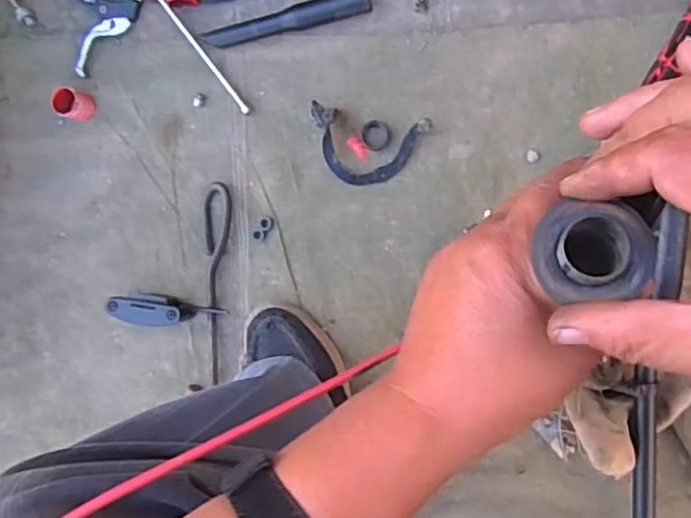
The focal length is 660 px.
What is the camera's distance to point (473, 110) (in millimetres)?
687

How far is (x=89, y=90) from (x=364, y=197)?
341 millimetres

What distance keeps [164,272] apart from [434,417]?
0.57 metres

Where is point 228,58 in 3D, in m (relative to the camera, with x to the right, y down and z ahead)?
(-0.128, -0.223, 0.738)

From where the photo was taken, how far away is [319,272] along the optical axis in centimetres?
73.8

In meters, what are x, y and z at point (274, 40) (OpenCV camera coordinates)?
(-0.077, -0.241, 0.731)

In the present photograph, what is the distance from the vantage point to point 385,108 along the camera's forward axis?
0.71 m

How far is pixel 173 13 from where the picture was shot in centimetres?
73.4

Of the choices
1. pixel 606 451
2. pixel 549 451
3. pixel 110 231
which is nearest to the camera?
pixel 606 451

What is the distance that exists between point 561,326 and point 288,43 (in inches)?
22.64

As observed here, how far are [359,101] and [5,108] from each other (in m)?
0.42

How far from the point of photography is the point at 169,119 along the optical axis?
2.500 feet

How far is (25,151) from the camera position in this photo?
0.80 meters

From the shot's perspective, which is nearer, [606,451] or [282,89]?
[606,451]

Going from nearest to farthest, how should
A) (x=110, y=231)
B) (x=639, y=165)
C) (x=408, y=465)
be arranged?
(x=639, y=165) → (x=408, y=465) → (x=110, y=231)

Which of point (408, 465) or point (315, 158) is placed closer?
point (408, 465)

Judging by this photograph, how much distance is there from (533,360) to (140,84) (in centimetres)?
63.2

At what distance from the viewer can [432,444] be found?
263 millimetres

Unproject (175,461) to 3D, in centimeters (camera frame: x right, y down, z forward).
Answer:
(-7.7, 9.3, 30.9)

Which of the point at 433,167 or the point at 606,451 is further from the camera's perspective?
the point at 433,167

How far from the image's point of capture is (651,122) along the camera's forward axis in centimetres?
22.8

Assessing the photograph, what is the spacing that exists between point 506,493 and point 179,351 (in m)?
0.40

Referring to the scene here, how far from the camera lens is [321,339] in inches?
28.95
